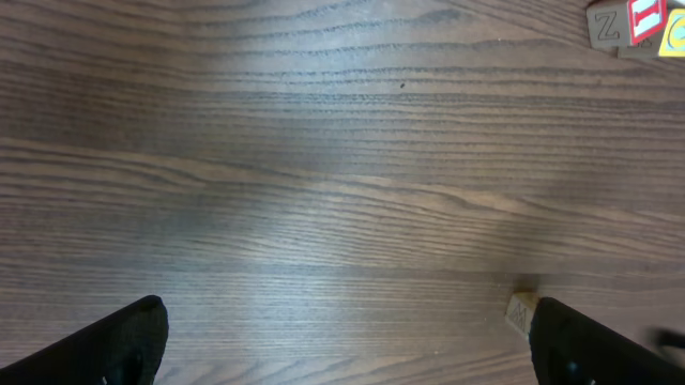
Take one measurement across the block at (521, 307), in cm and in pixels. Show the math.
Real span: about 3.5 cm
Opposite edges: (515, 328), (526, 292)
Span in the image = sqrt((526 - 515)^2 + (328 - 292)^2) = 38 px
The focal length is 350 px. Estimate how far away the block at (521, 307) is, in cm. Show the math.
Depth = focal length * real span / span in the image = 350 * 3.5 / 38 = 32.2 cm
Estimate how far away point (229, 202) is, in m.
0.23
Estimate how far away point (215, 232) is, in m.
0.23
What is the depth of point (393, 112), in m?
0.24
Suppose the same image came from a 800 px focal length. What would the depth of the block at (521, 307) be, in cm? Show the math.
Depth = focal length * real span / span in the image = 800 * 3.5 / 38 = 73.7 cm
